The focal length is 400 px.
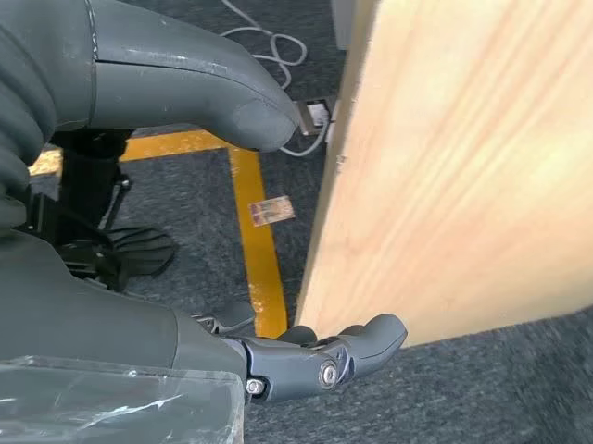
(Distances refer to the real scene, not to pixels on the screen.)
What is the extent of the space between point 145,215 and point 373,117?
73.4cm

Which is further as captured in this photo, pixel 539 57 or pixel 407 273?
pixel 407 273

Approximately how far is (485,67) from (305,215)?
71.1 cm

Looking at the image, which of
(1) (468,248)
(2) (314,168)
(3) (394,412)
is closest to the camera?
(1) (468,248)

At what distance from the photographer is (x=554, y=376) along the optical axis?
0.731m

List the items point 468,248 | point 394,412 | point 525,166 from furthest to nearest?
point 394,412 → point 468,248 → point 525,166

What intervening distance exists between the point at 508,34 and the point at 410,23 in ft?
0.127

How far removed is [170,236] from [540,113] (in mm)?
703

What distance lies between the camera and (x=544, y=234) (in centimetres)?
32.9

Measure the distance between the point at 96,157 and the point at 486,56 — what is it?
42.1cm

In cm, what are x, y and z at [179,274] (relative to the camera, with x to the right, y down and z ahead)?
(-22.6, 10.1, 76.9)

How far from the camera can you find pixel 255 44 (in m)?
1.044

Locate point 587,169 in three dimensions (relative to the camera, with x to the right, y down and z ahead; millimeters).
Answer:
(175, -31, 237)

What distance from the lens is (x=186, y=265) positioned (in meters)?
0.778

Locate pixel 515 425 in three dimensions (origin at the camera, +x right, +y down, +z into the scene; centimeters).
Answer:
(38.9, 36.3, 69.6)

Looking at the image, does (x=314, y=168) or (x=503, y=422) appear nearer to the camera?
(x=503, y=422)

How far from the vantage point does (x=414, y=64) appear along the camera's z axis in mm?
139

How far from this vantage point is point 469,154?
197mm

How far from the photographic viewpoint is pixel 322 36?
1.077 m

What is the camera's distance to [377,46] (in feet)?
0.422

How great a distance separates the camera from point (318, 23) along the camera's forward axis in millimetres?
1096

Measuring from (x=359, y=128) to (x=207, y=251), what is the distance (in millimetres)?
671
